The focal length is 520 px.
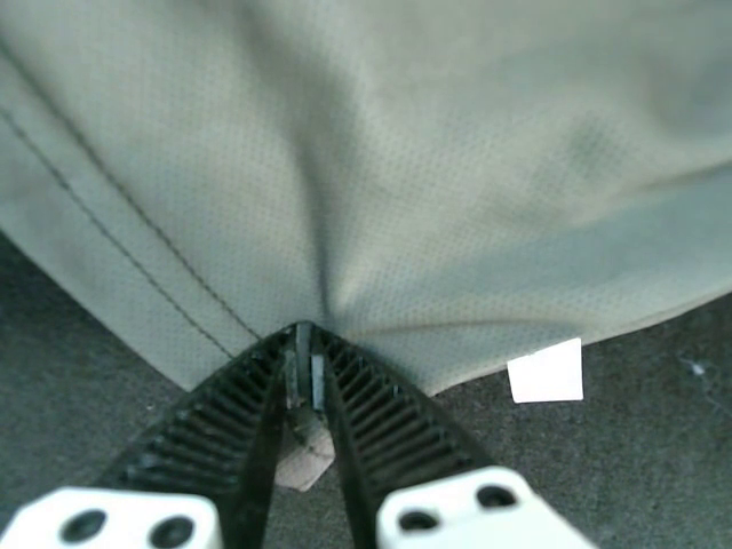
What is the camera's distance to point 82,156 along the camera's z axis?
12.8 centimetres

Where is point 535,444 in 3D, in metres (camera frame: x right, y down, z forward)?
(0.045, 0.045, 0.137)

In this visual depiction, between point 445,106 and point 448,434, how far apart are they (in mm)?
76

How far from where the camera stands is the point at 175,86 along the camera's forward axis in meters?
0.123

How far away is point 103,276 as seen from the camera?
134 mm

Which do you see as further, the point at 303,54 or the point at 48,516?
the point at 303,54

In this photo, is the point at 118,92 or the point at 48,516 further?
the point at 118,92

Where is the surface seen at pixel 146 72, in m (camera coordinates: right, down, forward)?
(-0.051, -0.047, 0.122)

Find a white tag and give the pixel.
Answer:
[544, 372]

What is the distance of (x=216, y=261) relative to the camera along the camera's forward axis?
0.135 metres

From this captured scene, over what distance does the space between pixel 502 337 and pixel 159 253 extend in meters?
0.092

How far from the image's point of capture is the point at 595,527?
0.148 metres

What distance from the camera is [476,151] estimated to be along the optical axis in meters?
0.126

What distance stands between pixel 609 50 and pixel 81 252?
0.466 ft

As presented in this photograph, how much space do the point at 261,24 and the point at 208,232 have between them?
51 mm

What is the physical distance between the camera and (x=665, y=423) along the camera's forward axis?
135mm

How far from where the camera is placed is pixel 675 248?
133mm
